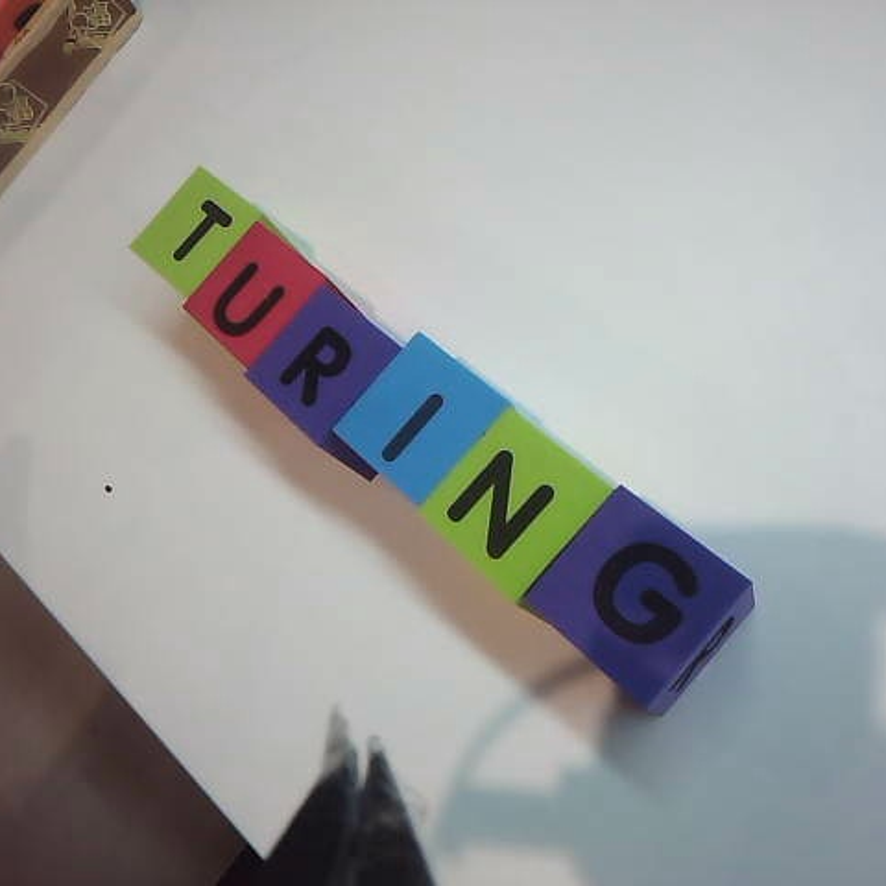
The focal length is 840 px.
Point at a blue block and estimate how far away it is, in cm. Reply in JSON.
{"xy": [429, 407], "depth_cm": 30.9}
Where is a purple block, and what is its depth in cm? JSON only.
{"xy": [637, 591], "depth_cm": 26.2}
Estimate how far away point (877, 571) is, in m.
0.286
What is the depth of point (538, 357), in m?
0.356
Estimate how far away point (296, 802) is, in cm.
33.2
